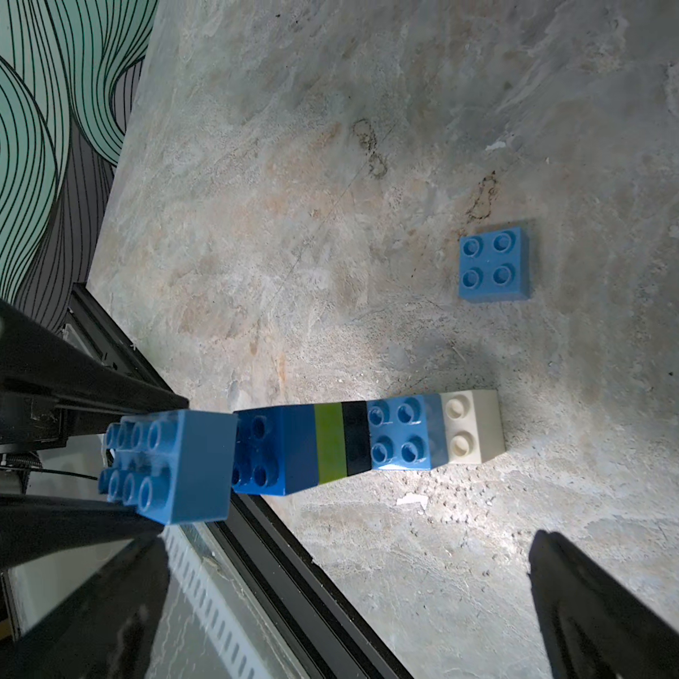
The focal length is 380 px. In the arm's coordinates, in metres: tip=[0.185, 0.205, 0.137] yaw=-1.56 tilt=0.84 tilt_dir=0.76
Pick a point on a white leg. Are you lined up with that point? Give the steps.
White leg: pixel (469, 426)
Where the gripper would land if it went straight down: (499, 463)
Offset right in the image ≈ -0.003 m
Offset up in the image ≈ 0.020 m
Image right, in the arm's axes = (cos(yaw), sin(yaw)) = (cos(-1.56), sin(-1.56)) = (0.011, -1.000)
Image up, in the arm's axes = (-sin(yaw), cos(yaw)) = (1.000, 0.011)
Move = offset right × image right + offset up × image up = -0.003 × (0.011, -1.000) + 0.020 × (1.000, 0.011) = (0.020, 0.003) m
Goal = tip + move = (0.185, 0.205) + (0.020, 0.003) = (0.205, 0.208) m
Length of the move = √(0.020² + 0.003²) = 0.02022 m
Lined up (within 0.02 m)? 0.02022 ≥ 0.02, so no
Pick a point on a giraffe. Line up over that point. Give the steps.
Giraffe: pixel (355, 439)
Where the gripper would land if it went straight down: (499, 463)
Offset right in the image ≈ -0.047 m
Offset up in the image ≈ 0.014 m
Image right, in the arm's axes = (cos(yaw), sin(yaw)) = (cos(-1.56), sin(-1.56)) = (0.011, -1.000)
Image up, in the arm's axes = (-sin(yaw), cos(yaw)) = (1.000, 0.011)
Move = offset right × image right + offset up × image up = -0.047 × (0.011, -1.000) + 0.014 × (1.000, 0.011) = (0.013, 0.047) m
Goal = tip + move = (0.185, 0.205) + (0.013, 0.047) = (0.198, 0.252) m
Length of the move = √(0.013² + 0.047²) = 0.049 m
Already lined up (within 0.02 m)? 0.049 ≥ 0.02, so no
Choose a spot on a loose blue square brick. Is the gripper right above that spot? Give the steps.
Loose blue square brick: pixel (494, 263)
Where the gripper would land if it went straight down: (499, 463)
Offset right in the image ≈ 0.006 m
Offset up in the image ≈ 0.095 m
Image right, in the arm's axes = (cos(yaw), sin(yaw)) = (cos(-1.56), sin(-1.56)) = (0.011, -1.000)
Image up, in the arm's axes = (-sin(yaw), cos(yaw)) = (1.000, 0.011)
Move = offset right × image right + offset up × image up = 0.006 × (0.011, -1.000) + 0.095 × (1.000, 0.011) = (0.095, -0.005) m
Goal = tip + move = (0.185, 0.205) + (0.095, -0.005) = (0.280, 0.200) m
Length of the move = √(0.095² + (-0.005)²) = 0.095 m
Lined up (within 0.02 m)? 0.095 ≥ 0.02, so no
